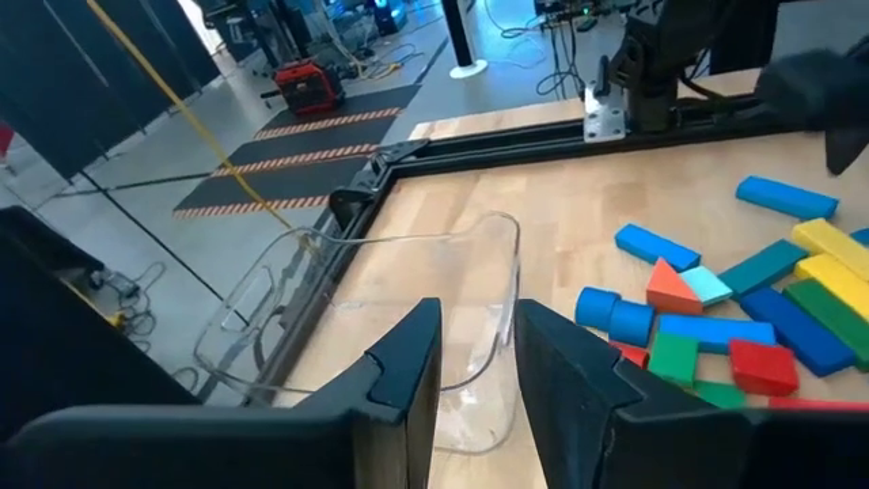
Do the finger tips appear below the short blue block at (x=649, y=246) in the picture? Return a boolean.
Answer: true
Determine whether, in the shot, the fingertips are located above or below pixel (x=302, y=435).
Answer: above
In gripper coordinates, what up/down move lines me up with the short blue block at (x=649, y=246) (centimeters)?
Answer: down 8.1 cm
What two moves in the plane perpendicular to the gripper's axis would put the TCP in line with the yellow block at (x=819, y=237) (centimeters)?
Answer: right 30.2 cm; down 5.7 cm
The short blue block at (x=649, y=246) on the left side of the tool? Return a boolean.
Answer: false
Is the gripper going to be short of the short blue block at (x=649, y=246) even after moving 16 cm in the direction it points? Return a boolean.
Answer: true
